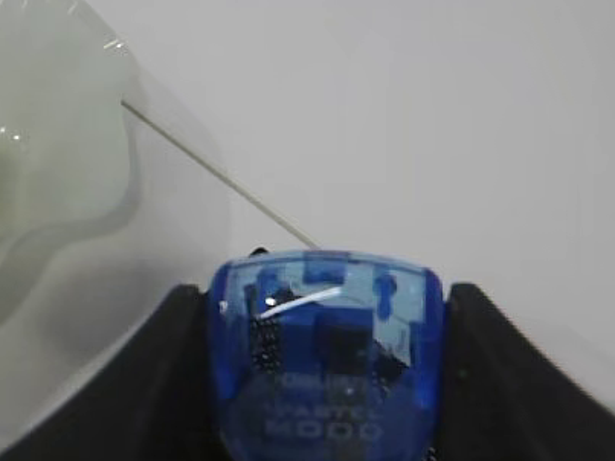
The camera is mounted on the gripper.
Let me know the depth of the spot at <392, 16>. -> 46.6 cm
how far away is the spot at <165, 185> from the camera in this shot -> 33.7 cm
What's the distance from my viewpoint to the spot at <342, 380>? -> 11.0 cm
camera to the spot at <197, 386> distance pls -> 10.6 cm
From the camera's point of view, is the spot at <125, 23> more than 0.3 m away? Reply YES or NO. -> YES
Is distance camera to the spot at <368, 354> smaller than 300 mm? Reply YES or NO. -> YES
